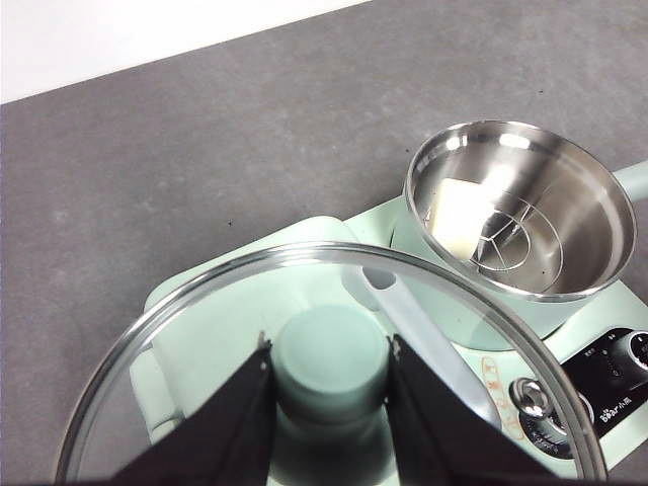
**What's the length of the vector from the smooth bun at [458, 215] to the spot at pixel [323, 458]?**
Around 26.8 cm.

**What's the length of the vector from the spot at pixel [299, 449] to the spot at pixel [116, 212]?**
Around 42.1 cm.

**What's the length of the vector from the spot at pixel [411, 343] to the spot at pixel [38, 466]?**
Around 28.5 cm.

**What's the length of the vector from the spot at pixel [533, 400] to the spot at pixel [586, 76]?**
Around 51.9 cm.

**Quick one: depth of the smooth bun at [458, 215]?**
I'd estimate 34.4 cm.

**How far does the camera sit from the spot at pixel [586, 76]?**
Around 64.3 cm.

